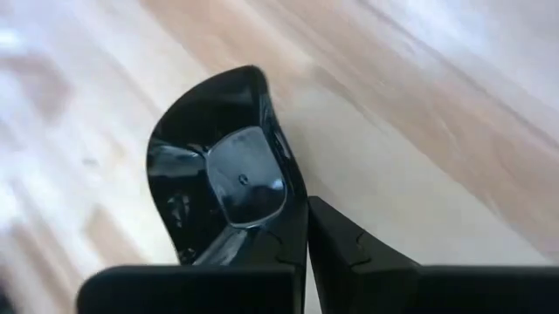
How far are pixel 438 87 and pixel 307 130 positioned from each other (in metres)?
0.061

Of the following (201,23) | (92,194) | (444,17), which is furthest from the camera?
(92,194)

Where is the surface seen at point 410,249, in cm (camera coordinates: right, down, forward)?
(6.1, 4.2, 13.3)

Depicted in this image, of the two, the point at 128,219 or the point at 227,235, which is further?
the point at 128,219

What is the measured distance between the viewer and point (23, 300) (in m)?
0.269

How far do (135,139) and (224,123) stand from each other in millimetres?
102

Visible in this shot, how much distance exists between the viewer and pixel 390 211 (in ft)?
0.442

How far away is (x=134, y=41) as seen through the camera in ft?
0.618

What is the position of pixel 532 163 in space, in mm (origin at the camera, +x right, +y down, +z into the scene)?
(99, 1, 112)

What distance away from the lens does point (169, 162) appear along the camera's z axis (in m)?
0.136

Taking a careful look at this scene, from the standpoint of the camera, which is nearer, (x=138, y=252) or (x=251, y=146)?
(x=251, y=146)

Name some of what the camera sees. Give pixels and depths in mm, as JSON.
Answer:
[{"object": "black plate", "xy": [218, 178], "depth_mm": 134}]

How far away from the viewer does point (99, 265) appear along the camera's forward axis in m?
0.224

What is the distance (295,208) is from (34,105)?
26.5 centimetres

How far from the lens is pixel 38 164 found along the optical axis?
24.4 centimetres

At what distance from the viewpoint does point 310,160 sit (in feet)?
0.486

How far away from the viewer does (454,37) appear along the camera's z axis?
118 millimetres

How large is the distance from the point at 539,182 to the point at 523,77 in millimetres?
42
